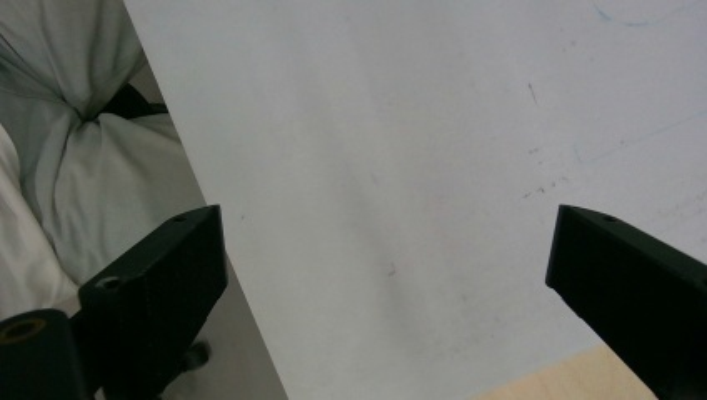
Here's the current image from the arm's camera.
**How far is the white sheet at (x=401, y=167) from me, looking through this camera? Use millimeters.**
247 millimetres from the camera.

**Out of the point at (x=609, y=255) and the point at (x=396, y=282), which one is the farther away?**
The point at (x=396, y=282).

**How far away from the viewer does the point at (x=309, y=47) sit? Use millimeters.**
I'd estimate 245 millimetres.

